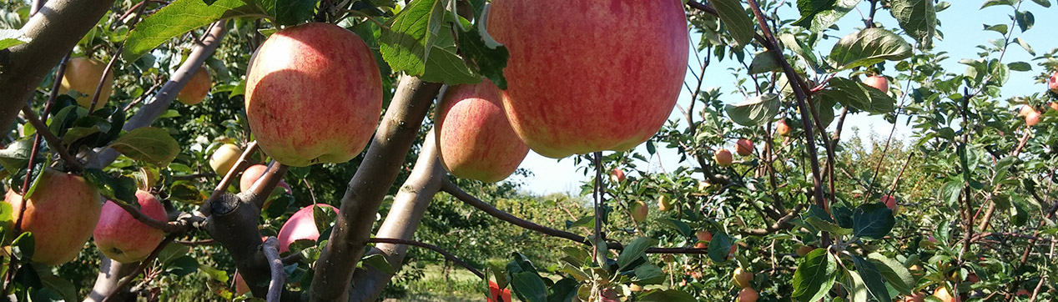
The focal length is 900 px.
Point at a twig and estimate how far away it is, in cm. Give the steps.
Position in the image: (430, 248)
Endpoints: (367, 239), (484, 274)
Span in pixels = √((484 - 367)² + (274 - 239)²) = 122 px
Physical span ≈ 10.9 cm
Distance = focal length · physical span / span in pixels = 900 · 10.9 / 122 = 80.4 cm
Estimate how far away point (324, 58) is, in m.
0.592
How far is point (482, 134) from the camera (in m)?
0.773
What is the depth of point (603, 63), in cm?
50.0
